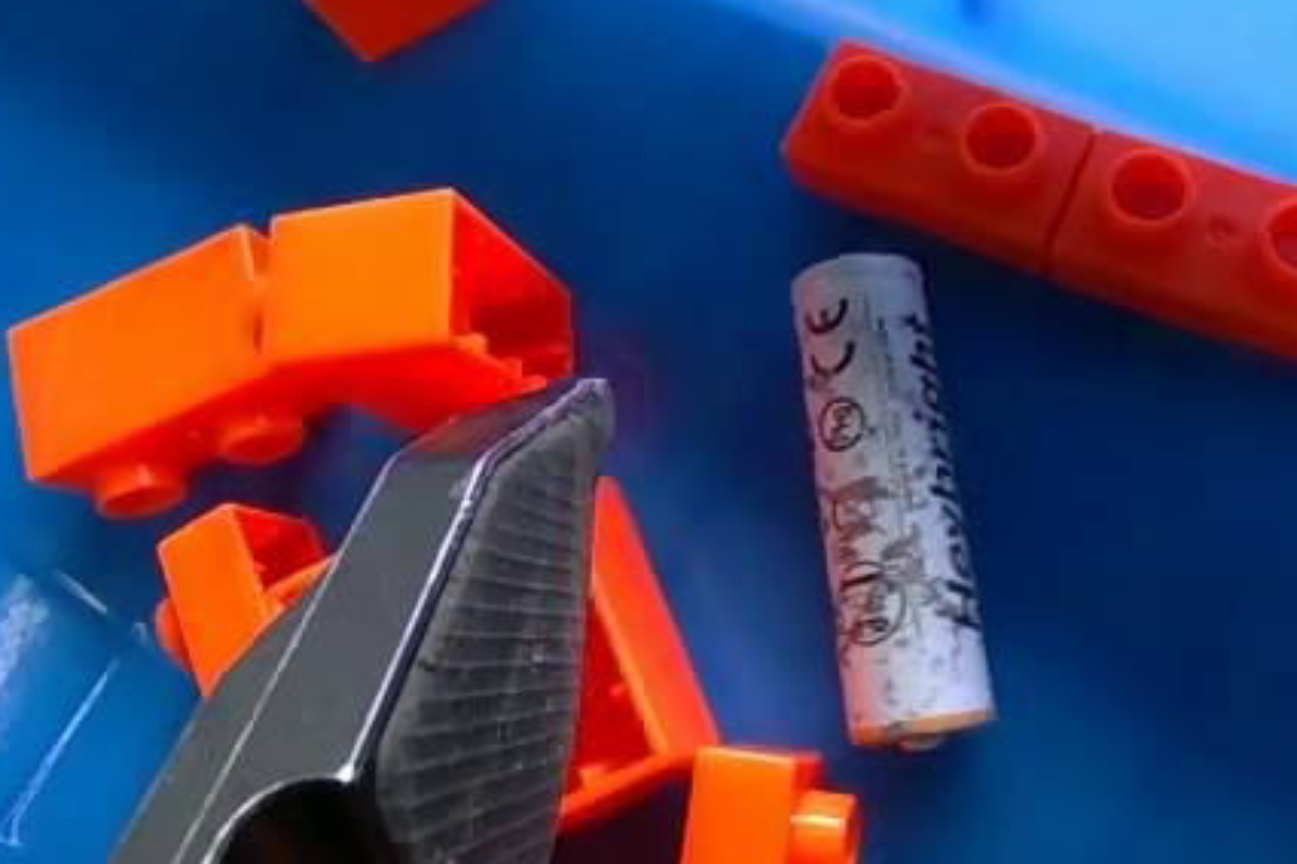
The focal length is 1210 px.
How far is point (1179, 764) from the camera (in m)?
0.12
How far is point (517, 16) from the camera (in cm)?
16.2
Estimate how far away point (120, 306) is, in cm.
14.0
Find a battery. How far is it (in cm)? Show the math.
Location: (883, 465)
Endpoints: (854, 255), (924, 744)
Apparent span = √((924 − 854)² + (744 − 255)²) = 494 px
Physical span ≈ 5.1 cm
Distance = focal length × physical span ÷ apparent span = 1210 × 5.1 ÷ 494 = 12.5 cm
